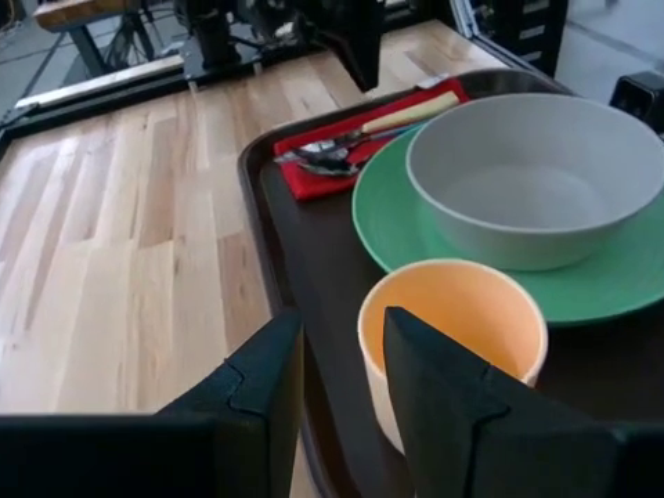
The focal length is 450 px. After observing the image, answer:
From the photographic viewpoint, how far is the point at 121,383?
33.3 centimetres

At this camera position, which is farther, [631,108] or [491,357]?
[631,108]

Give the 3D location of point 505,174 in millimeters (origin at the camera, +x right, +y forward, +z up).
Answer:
(155, 410, 66)

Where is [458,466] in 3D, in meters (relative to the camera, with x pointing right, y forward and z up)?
(0.018, 0.066, -0.032)

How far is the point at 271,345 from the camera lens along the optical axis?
0.082 m

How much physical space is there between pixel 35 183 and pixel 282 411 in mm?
663

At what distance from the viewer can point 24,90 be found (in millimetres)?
3365

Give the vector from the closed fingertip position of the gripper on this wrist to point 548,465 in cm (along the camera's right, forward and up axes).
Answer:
(1.7, -6.4, -0.2)

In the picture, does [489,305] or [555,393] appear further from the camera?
[555,393]

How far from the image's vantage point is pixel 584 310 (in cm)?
29.5

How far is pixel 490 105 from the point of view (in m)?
0.391

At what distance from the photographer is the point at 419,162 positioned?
0.369 metres

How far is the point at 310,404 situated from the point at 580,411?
16.1 centimetres

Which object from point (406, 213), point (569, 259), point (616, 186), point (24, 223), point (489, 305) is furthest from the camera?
point (24, 223)

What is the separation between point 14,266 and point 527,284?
0.501 m

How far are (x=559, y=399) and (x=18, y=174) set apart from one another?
2.312ft

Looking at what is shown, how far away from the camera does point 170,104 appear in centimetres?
69.5

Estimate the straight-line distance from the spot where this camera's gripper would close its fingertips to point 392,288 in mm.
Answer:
138

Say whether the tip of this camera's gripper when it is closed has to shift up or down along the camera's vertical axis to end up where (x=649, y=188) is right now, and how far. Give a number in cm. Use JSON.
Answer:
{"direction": "up", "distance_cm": 5.9}

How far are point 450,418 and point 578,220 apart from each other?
34.4 cm

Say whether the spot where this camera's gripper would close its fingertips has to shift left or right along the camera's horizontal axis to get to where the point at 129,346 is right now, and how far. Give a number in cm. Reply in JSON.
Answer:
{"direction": "left", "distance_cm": 17.1}

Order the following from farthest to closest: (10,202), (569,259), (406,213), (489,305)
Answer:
(10,202), (406,213), (569,259), (489,305)

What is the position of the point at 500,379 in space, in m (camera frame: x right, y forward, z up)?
(0.026, 0.071, -0.021)

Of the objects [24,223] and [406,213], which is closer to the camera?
[406,213]

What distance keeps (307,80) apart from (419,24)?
236 mm

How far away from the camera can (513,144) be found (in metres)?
0.401

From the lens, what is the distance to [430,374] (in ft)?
0.245
